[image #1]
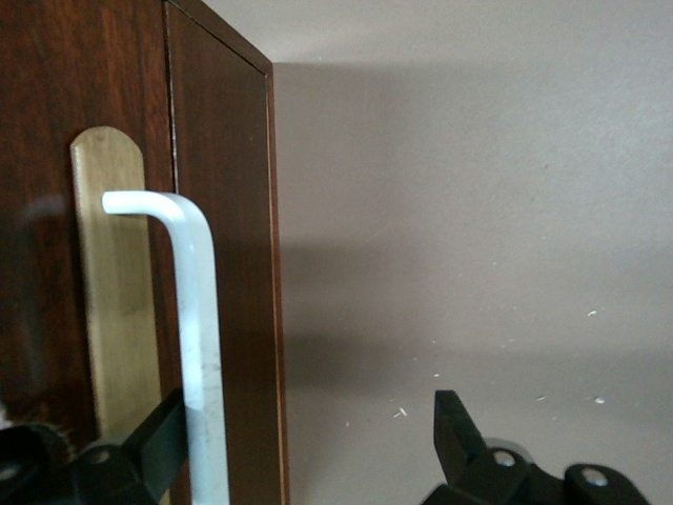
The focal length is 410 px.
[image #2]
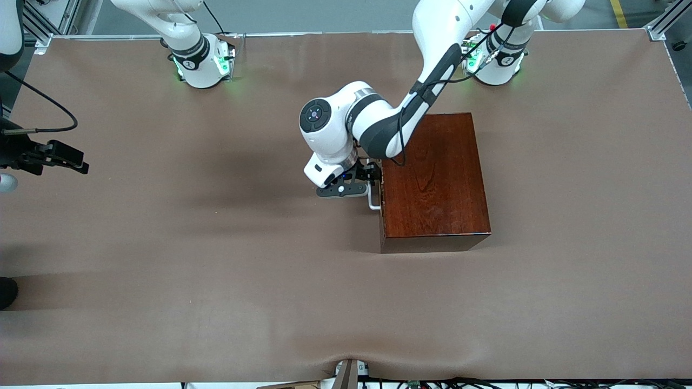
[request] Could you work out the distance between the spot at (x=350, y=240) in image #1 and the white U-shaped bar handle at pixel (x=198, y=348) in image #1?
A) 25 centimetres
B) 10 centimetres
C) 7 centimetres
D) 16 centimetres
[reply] D
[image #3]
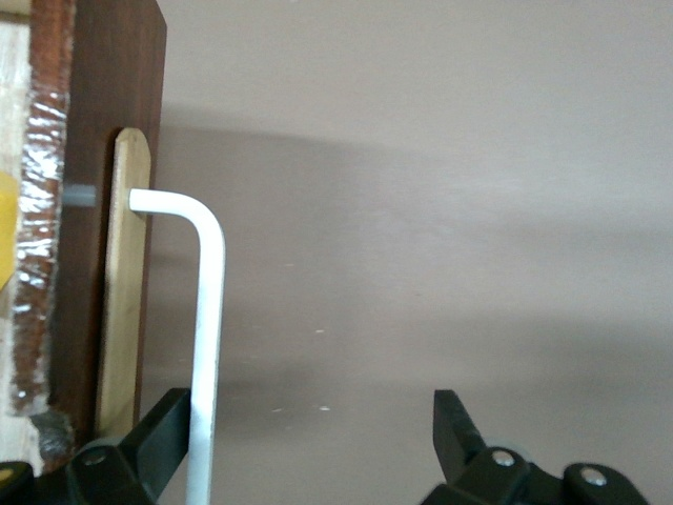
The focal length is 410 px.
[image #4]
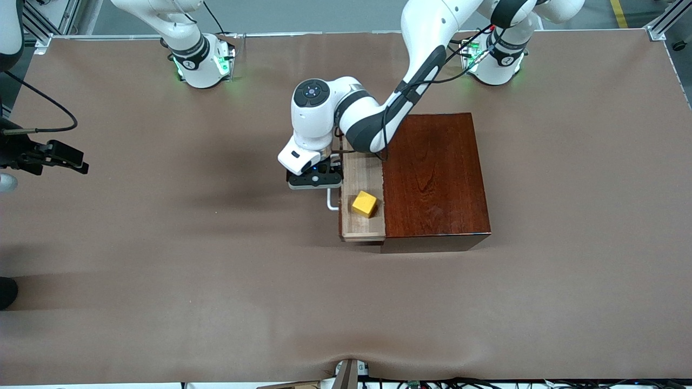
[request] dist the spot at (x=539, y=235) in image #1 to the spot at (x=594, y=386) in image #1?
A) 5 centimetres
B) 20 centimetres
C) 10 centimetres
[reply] C
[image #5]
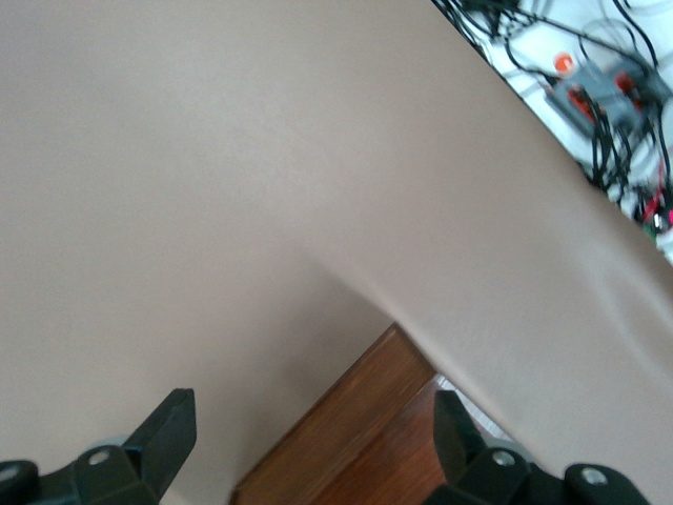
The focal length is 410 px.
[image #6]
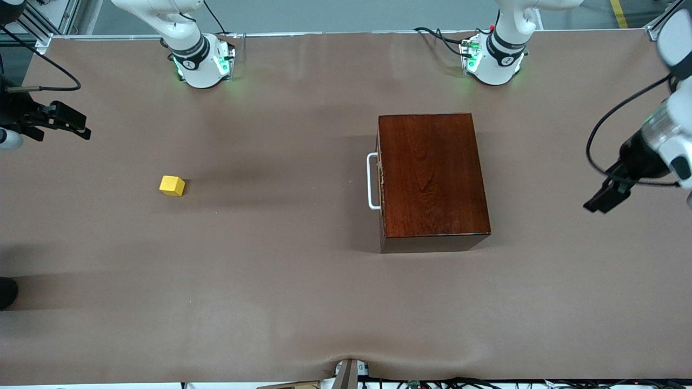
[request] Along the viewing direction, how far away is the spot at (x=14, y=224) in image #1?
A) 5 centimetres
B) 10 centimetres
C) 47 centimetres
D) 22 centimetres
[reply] B
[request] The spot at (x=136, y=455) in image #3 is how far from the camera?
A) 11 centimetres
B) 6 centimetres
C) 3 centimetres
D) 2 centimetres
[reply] A
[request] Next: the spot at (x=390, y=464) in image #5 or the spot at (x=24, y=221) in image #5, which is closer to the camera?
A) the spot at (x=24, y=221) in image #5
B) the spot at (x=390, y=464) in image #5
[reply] B
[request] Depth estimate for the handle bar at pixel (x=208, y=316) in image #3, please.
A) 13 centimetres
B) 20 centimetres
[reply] A
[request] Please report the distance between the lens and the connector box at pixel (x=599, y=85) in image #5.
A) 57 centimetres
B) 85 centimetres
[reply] A
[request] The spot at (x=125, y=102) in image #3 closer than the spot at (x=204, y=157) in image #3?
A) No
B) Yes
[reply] B
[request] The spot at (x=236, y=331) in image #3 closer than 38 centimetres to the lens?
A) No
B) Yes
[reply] B
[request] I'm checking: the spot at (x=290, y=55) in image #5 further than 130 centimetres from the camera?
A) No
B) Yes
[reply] A
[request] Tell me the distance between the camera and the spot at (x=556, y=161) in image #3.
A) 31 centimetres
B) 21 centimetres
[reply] A
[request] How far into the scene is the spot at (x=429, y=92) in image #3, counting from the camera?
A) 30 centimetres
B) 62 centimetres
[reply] A
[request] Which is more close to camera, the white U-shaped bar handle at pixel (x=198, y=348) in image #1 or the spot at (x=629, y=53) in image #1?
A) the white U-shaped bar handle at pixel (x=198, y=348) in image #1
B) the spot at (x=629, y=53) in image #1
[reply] A
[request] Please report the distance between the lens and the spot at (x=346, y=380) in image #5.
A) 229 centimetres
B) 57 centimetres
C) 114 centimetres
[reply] B
